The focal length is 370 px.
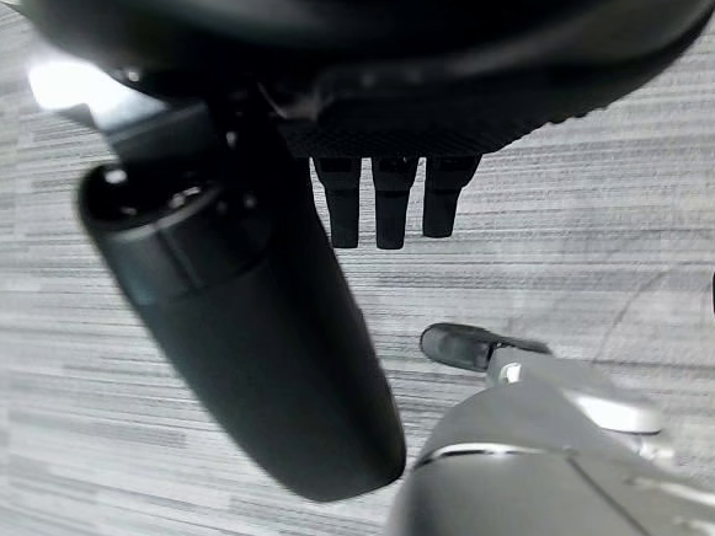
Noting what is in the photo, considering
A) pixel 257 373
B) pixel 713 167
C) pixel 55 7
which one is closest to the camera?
pixel 55 7

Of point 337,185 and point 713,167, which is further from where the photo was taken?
point 713,167

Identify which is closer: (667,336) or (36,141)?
(667,336)

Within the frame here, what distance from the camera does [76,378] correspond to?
2.464 ft

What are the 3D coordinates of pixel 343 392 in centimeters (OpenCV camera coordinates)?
(-0.3, 2.7, 7.8)

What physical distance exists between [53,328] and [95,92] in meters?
0.963

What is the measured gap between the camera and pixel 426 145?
7.3 centimetres

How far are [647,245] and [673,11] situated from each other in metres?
0.622

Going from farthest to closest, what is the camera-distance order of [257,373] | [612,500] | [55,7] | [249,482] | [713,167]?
[249,482], [713,167], [612,500], [257,373], [55,7]

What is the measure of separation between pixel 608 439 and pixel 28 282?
1045mm

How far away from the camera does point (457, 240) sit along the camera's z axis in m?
0.602

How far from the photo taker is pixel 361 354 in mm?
82

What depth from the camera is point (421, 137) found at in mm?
68

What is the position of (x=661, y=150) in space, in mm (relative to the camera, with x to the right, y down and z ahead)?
(432, -167, 550)

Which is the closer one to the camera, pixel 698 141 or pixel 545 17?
pixel 545 17

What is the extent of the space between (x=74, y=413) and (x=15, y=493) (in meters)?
0.264

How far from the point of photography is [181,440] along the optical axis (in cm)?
70.2

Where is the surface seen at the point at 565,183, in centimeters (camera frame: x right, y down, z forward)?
(31.0, -12.5, 57.2)

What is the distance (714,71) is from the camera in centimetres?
53.9

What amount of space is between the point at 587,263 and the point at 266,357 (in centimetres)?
61.3

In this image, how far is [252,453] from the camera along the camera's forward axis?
0.083 m

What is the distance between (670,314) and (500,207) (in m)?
0.280

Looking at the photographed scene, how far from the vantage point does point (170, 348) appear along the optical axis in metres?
0.063
